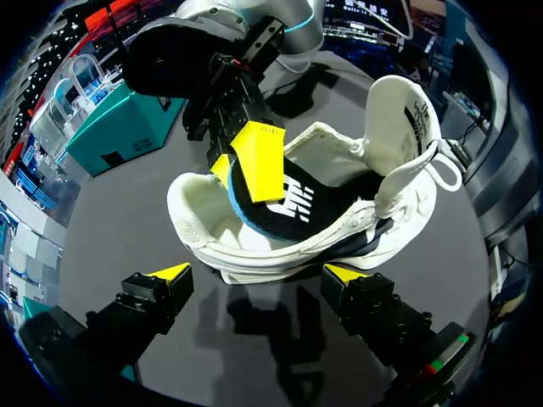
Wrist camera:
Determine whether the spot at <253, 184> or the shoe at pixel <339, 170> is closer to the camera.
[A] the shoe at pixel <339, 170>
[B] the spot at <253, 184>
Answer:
[B]
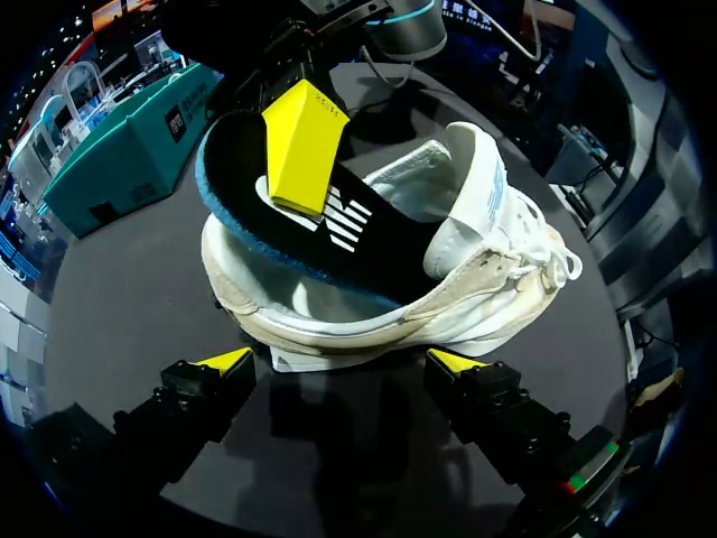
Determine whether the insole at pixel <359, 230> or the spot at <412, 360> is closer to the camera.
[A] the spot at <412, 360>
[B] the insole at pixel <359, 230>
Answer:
[B]
